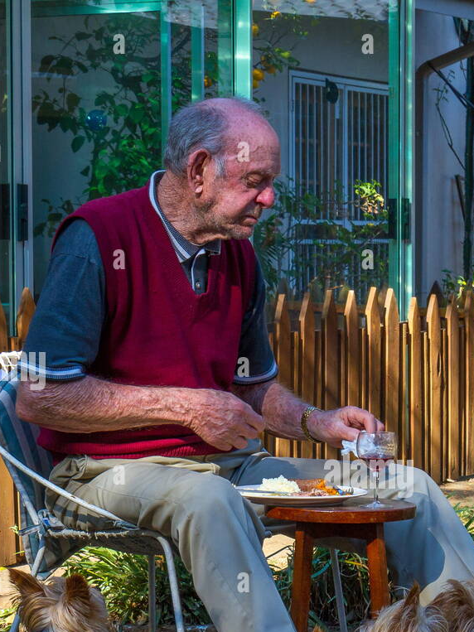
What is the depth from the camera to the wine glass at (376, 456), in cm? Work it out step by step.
Edge pixels: (375, 431), (375, 506)
Physical span across the line of sight ~ 23.5 cm
Span in the image = 506 - 431 = 75 px
Focal length ~ 1410 px
Distance = focal length * physical span / span in the image = 1410 * 23.5 / 75 = 441.8 cm
